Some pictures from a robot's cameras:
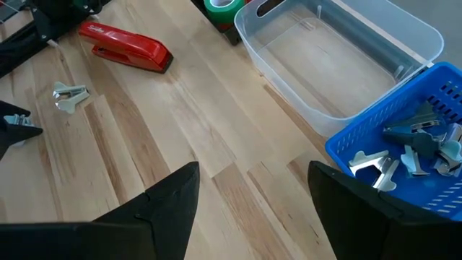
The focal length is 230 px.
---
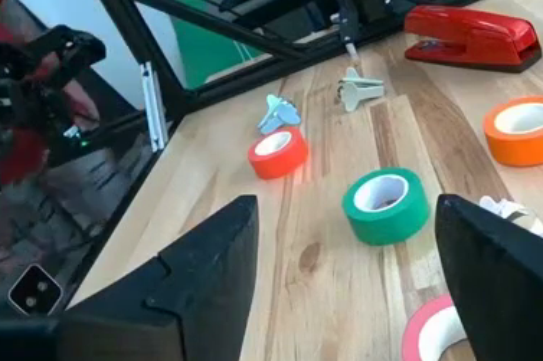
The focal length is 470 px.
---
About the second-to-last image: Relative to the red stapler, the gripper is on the right.
